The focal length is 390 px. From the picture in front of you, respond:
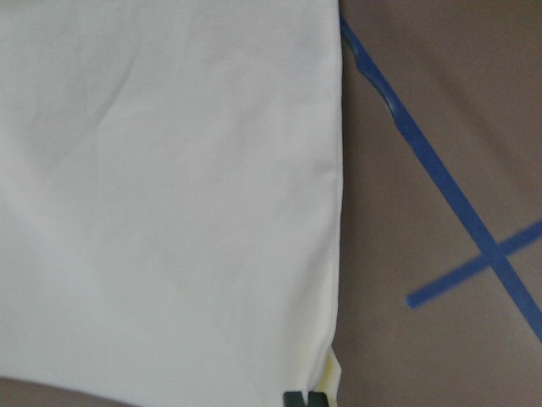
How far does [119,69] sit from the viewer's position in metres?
0.243

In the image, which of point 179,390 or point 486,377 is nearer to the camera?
point 486,377

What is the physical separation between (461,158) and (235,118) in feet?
0.447

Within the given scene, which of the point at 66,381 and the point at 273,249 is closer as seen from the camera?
the point at 273,249

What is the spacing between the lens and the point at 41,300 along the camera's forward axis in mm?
278

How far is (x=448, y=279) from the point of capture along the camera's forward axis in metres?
0.241

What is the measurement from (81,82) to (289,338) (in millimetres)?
200

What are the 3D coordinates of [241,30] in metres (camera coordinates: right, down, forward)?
(-0.018, -0.102, 0.232)

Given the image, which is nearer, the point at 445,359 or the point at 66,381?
the point at 445,359

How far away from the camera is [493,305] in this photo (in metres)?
0.240

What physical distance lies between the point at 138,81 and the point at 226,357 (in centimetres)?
18.6

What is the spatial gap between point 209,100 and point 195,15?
0.050 metres

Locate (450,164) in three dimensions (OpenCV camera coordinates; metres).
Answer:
(0.104, -0.022, 0.229)

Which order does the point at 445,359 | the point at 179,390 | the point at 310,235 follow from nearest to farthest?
the point at 310,235
the point at 445,359
the point at 179,390

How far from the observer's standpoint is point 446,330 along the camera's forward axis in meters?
0.246

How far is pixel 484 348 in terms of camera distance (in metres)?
0.245

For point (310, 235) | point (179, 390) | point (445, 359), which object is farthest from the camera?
point (179, 390)

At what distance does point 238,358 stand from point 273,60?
7.45 inches

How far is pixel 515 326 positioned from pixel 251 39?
23.7 cm

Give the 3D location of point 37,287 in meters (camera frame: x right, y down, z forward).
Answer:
(-0.166, 0.061, 0.277)

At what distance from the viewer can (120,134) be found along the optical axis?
25.0 centimetres

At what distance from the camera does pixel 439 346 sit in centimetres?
24.8

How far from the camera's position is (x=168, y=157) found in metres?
0.248
